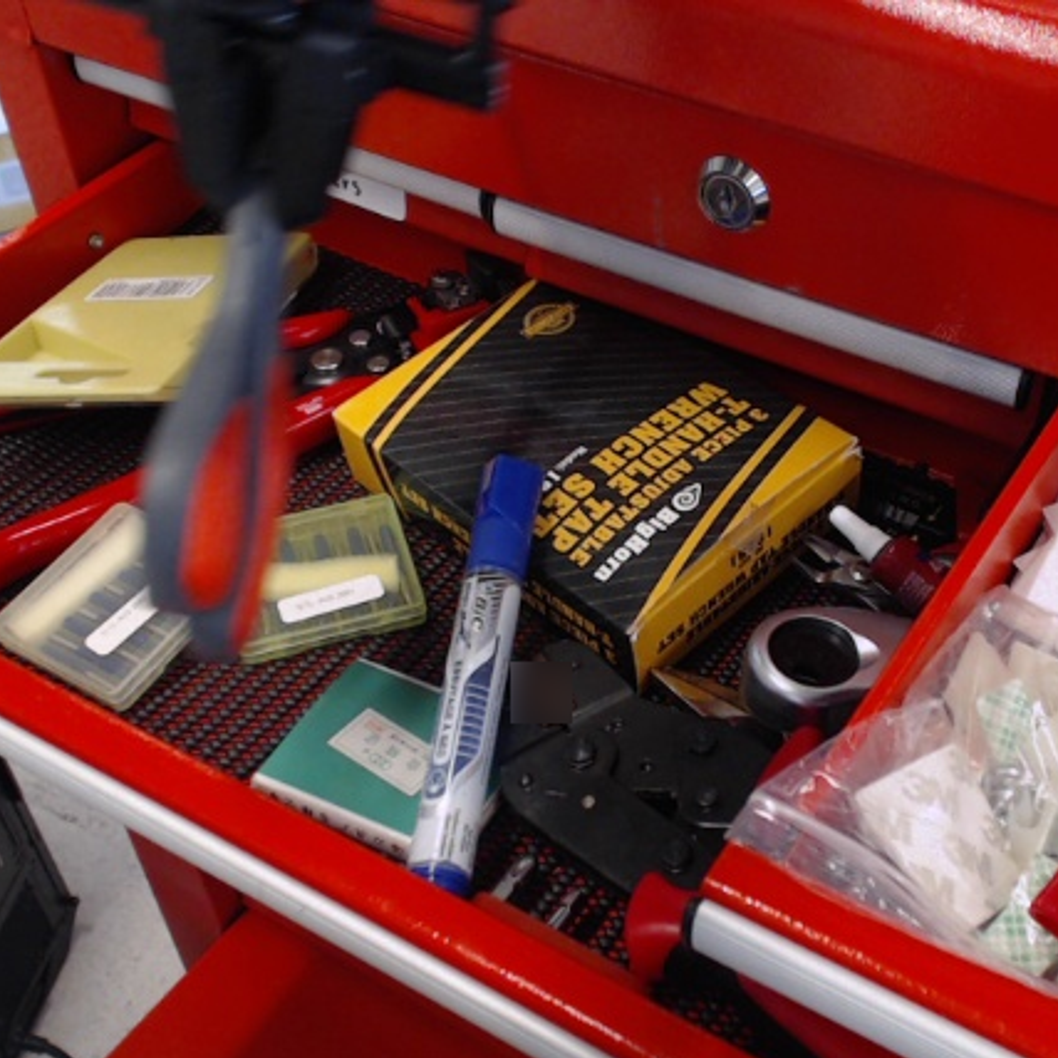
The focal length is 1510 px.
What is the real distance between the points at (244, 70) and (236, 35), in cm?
2.4
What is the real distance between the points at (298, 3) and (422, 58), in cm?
2.9
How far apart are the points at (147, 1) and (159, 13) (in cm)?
1.2
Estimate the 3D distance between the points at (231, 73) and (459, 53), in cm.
5.4
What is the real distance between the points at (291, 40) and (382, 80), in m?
0.021
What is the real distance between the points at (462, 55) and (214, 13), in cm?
5.2
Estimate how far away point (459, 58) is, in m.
0.328
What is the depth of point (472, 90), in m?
0.330
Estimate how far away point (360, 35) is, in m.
0.318
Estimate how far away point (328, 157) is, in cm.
33.6
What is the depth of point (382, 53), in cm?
32.6
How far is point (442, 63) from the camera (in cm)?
32.6
